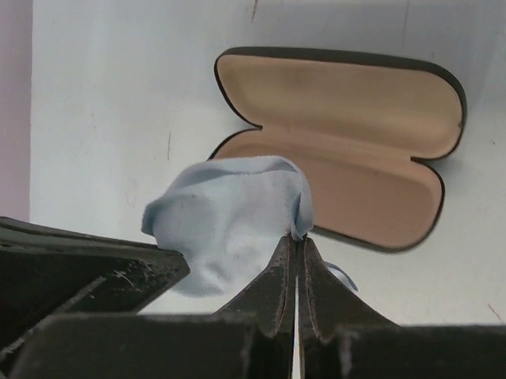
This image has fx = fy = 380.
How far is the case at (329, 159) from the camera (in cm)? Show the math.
Actual size ≈ 10.8 cm
Endpoints: (319, 227), (346, 51)
Size in pixels = √((346 - 319)² + (227 - 51)²) = 178 px
Depth = focal length × actual size / size in pixels = 380 × 10.8 / 178 = 23.1 cm
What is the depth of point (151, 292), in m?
0.171
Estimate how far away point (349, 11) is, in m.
0.237
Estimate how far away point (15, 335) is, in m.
0.135
